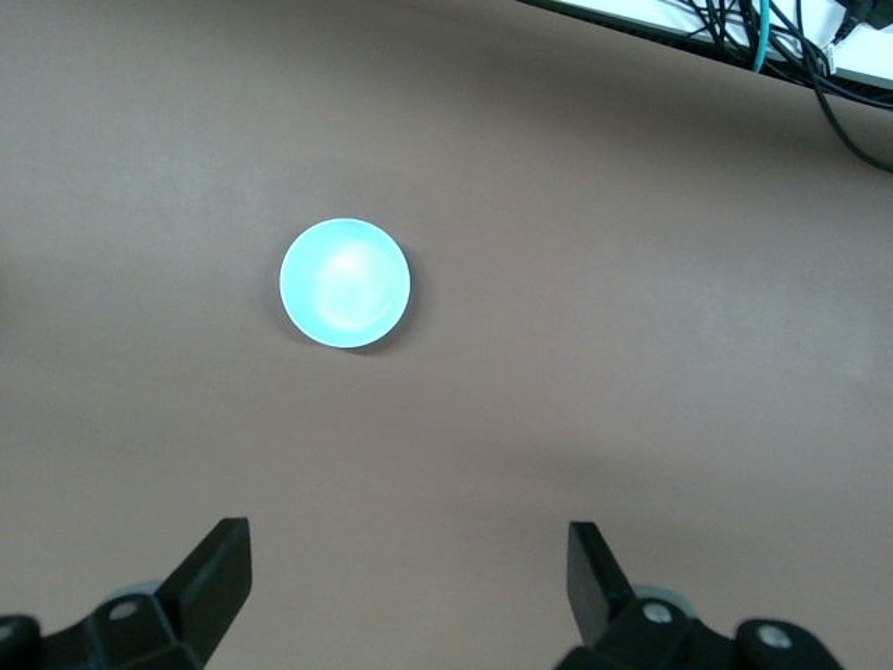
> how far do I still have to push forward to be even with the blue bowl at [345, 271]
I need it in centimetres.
About 38.1 centimetres along the axis.
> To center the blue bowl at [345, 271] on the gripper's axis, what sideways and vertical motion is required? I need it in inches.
You'd move 3.5 inches to the left and 3.2 inches up.
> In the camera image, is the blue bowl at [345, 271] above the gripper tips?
Yes.
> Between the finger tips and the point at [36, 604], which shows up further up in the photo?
In the photo, the finger tips appear further up.
